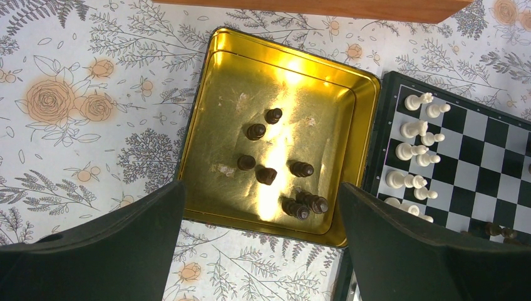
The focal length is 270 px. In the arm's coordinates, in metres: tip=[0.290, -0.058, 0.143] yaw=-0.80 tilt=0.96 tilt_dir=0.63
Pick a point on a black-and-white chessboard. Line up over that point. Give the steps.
Black-and-white chessboard: at (485, 160)
Spot straight below the gripper: (238, 180)
Offset right in the image ≈ 0.300 m
Offset up in the image ≈ 0.025 m
Image right, in the arm's axes = (cos(yaw), sin(yaw)) = (cos(-0.80), sin(-0.80)) = (0.697, -0.717)
Image up, in the arm's axes = (-sin(yaw), cos(yaw)) = (0.717, 0.697)
Move = offset right * image right + offset up * image up = 0.300 * (0.697, -0.717) + 0.025 * (0.717, 0.697) = (0.227, -0.198) m
Goal = tip + move = (0.290, -0.058) + (0.227, -0.198) = (0.517, -0.256) m
Length of the move = sqrt(0.227^2 + (-0.198)^2) = 0.301 m
Already lined up (within 0.02 m)? 0.301 >= 0.02, so no
